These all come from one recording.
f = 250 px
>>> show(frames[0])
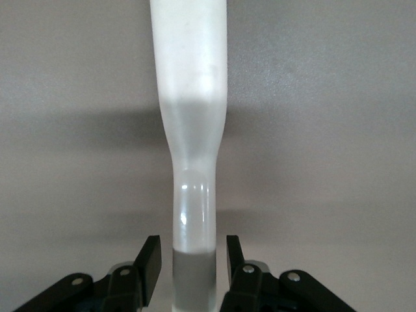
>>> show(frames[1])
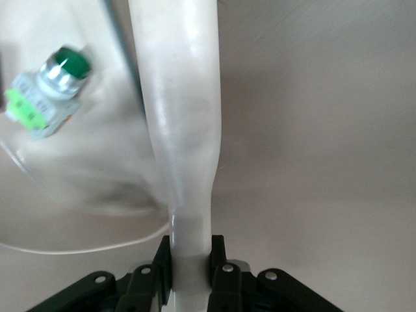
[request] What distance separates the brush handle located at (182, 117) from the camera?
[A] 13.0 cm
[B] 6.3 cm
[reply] A
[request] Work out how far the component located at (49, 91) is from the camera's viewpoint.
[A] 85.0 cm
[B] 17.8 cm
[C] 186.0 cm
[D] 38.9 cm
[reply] B
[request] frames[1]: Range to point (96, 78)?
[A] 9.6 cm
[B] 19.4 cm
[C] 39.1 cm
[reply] B
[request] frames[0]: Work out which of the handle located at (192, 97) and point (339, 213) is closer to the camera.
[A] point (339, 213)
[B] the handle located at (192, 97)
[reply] B
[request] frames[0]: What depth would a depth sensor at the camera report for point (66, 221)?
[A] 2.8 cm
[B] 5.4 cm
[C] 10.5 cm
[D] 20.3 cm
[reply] D
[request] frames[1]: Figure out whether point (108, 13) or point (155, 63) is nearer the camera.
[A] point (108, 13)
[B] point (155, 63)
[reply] B
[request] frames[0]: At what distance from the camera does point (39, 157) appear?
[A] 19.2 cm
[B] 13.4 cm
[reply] A
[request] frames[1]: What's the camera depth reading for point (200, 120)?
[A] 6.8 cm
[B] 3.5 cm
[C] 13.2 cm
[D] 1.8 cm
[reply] C
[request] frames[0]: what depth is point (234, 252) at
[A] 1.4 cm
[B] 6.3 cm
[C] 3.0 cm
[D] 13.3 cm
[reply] D
